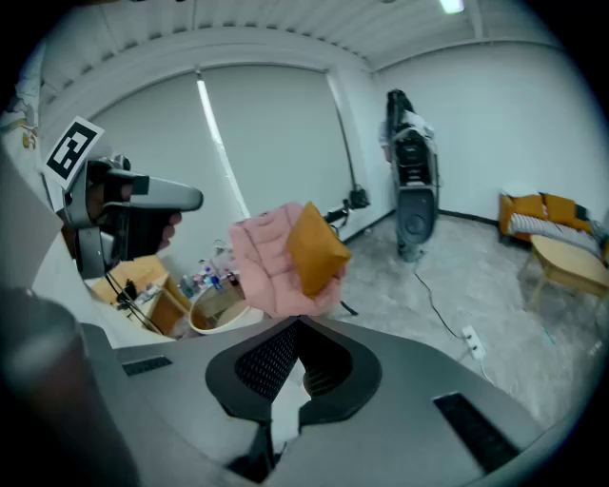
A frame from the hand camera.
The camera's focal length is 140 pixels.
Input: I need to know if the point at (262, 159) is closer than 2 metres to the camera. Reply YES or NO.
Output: YES
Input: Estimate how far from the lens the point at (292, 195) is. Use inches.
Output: 61.9 inches
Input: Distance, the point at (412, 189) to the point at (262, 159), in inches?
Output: 56.2 inches
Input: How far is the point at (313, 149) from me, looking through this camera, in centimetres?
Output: 153.2 centimetres
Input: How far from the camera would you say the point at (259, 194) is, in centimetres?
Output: 141.0 centimetres
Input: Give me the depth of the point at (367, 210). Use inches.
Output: 77.3 inches
